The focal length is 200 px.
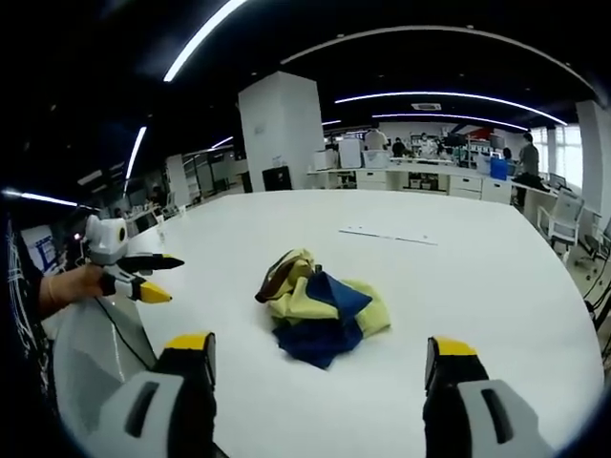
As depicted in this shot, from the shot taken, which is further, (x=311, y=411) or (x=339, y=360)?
(x=339, y=360)

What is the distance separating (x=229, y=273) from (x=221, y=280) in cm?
3.0

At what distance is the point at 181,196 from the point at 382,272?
263.79 inches

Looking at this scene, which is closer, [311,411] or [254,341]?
[311,411]

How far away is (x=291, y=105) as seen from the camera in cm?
260.0

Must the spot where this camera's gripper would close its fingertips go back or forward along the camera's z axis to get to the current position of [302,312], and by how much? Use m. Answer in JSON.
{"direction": "forward", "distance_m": 0.111}

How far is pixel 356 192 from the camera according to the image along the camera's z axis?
3.702 ft

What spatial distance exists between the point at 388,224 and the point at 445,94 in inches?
199.40

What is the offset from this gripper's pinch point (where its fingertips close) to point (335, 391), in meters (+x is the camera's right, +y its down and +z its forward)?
(0.011, 0.115, 0.058)

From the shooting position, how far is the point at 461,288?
299 millimetres

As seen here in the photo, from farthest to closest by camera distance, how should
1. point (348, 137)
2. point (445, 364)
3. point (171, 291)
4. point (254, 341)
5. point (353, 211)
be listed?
point (348, 137), point (353, 211), point (171, 291), point (254, 341), point (445, 364)

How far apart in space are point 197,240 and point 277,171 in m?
2.251

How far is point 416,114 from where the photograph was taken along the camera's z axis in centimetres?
477.2

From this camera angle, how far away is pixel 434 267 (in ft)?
1.230

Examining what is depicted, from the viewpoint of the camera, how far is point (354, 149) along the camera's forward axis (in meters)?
2.307

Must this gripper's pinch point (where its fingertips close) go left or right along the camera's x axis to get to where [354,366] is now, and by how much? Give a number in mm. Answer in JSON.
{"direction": "right", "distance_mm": 36}

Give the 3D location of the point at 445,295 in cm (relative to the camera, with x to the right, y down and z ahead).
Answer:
(22.8, 9.1, 29.5)

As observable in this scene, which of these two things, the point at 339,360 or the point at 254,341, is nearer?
the point at 339,360

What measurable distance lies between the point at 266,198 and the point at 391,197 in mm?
811

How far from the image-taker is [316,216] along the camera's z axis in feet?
2.605

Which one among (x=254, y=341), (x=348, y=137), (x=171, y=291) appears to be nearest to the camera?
(x=254, y=341)

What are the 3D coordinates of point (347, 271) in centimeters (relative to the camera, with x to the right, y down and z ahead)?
(6.6, 5.7, 41.0)

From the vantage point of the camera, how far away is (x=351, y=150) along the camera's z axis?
91.68 inches

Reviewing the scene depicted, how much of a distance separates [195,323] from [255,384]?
18.5 cm

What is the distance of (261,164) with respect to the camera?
3.041m

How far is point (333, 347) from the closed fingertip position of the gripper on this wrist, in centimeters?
13.2

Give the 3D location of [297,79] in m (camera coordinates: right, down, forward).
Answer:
(-0.321, -2.789, 2.561)
